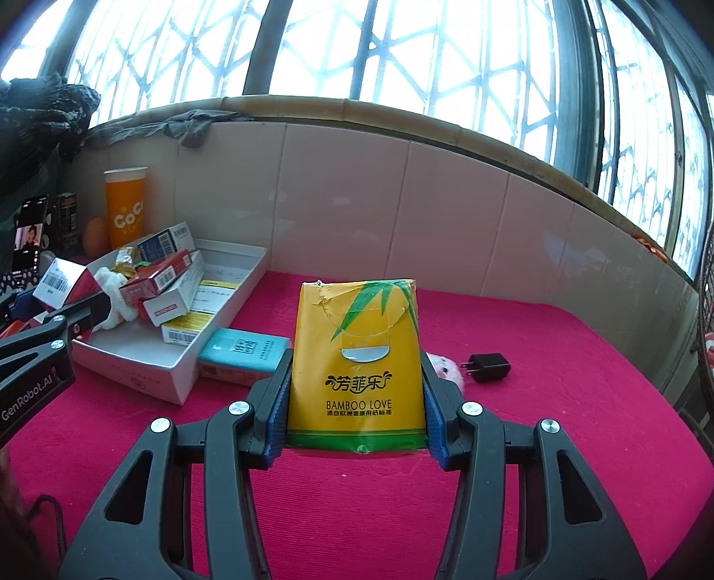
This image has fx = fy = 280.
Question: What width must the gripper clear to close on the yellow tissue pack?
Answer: 47 millimetres

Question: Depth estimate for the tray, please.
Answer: 167 millimetres

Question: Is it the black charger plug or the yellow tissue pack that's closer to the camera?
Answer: The yellow tissue pack

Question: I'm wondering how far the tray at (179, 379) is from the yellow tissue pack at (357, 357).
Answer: 154 millimetres

